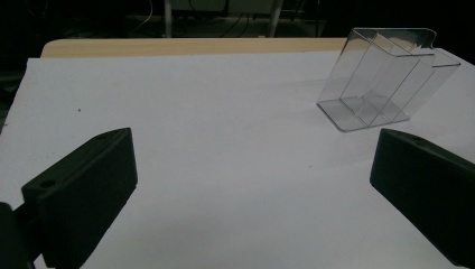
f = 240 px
To fit around the organizer at [390, 71], the fingers should spread 6.3 inches.
The organizer at [390, 71] appears at a camera distance of 9.2 inches.
